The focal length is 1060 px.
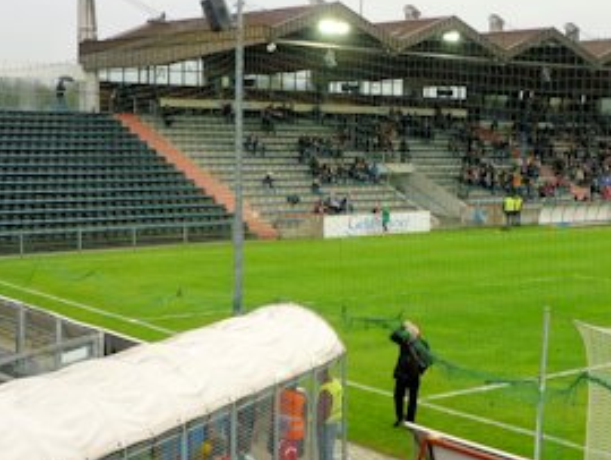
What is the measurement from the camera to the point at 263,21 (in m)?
46.3

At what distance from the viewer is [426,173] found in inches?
2130

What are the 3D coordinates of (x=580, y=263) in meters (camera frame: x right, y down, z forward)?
(9.02, 1.10, 34.05)

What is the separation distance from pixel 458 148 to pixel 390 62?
24.7 ft

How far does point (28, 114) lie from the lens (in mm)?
47652

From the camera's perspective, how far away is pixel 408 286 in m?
28.6

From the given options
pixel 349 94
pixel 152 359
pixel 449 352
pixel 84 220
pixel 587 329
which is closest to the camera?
pixel 152 359

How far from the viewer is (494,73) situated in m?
57.3

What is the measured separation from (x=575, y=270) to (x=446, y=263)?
163 inches

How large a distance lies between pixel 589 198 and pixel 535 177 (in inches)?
129

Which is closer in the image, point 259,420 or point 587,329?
point 259,420

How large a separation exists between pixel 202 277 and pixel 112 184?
14.7 meters

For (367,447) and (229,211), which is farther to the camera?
(229,211)

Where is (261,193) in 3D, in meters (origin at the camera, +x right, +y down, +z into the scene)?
(-1.93, -1.61, 47.91)

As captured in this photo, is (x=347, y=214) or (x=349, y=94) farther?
(x=349, y=94)

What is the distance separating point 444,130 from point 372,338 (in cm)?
3880

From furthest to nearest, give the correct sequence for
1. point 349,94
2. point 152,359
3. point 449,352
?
point 349,94, point 449,352, point 152,359

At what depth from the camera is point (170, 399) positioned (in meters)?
8.43

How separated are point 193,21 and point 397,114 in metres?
12.1

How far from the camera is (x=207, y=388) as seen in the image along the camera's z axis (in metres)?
8.90

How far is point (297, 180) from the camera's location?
4998 centimetres

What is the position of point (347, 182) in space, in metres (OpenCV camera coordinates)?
(2.05, -2.29, 51.20)

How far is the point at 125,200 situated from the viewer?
4330 centimetres
